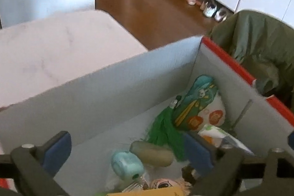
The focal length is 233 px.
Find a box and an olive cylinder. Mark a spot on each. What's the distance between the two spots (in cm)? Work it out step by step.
Box: at (103, 83), depth: about 24.5 cm
Olive cylinder: at (153, 153), depth: about 25.0 cm
Offset across the image: about 9.4 cm
Depth offset = 25.0 - 24.5 = 0.5 cm
Total distance = sqrt(offset across the image^2 + depth offset^2) = sqrt(9.4^2 + 0.5^2) = 9.4 cm
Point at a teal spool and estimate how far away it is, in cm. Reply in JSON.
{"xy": [127, 165], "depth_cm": 22.1}
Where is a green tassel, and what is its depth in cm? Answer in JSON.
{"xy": [164, 129], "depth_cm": 30.3}
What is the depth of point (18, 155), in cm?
9.0
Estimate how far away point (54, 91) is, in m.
0.210
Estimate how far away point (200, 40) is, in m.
0.295
